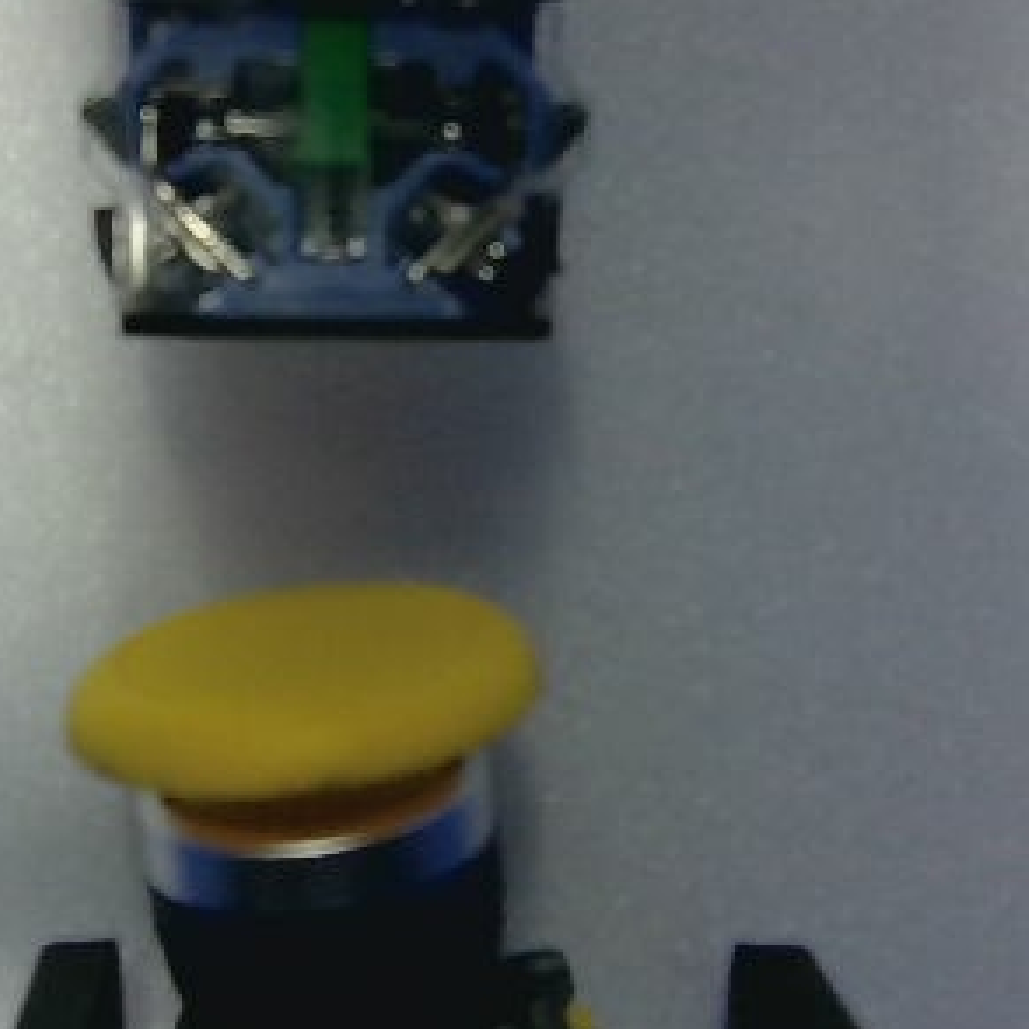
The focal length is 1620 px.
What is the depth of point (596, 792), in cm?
15.8
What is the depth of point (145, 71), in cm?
11.8
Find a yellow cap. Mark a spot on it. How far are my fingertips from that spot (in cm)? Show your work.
Where the fingertips would meet: pixel (446, 1022), depth ≈ 16.0 cm
Yellow cap: pixel (306, 687), depth ≈ 13.5 cm
Ahead = object depth − fingertip depth = 13.5 − 16.0 = -2.5 cm
Right of the fingertips ≈ -1.4 cm
Down from the fingertips ≈ -3.7 cm
Straight-line distance = √(ahead² + right² + down²) = √((-2.5)² + (-1.4)² + (-3.7)²) = 4.7 cm
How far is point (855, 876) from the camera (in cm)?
15.9
